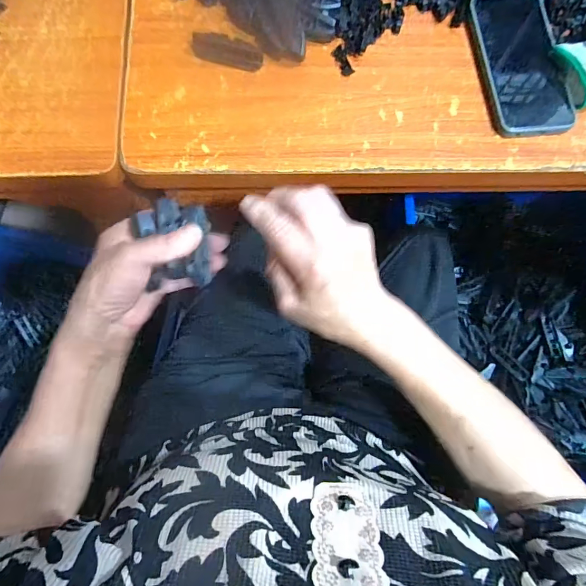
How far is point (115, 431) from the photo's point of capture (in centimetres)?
40.3

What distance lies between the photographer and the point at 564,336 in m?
0.753

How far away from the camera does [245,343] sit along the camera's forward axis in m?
0.430

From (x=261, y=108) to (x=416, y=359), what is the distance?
0.932 ft

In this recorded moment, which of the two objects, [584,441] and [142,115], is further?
[584,441]

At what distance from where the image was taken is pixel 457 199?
2.818 ft

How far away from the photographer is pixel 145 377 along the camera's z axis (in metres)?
0.415

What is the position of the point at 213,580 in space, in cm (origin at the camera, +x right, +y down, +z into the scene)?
(-4.0, 14.4, 19.5)

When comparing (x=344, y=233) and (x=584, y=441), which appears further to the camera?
(x=584, y=441)

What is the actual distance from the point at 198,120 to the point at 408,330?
284mm

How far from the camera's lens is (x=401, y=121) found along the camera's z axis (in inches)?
16.02

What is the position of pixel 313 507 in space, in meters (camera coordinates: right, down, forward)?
(0.012, 0.131, 0.241)

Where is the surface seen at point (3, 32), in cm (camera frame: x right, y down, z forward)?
(-30.9, -27.8, 42.2)

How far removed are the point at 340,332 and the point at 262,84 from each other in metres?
0.269

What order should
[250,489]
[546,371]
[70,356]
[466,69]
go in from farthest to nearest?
[546,371] > [466,69] > [70,356] > [250,489]

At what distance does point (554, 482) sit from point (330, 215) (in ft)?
0.907

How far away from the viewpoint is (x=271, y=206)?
31.1cm

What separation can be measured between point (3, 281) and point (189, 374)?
581 millimetres

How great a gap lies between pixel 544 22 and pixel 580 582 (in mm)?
512

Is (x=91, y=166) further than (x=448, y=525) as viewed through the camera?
Yes

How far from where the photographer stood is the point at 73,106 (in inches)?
15.70

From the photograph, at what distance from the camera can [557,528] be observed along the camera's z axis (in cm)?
27.8

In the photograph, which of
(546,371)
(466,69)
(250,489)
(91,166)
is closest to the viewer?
(250,489)
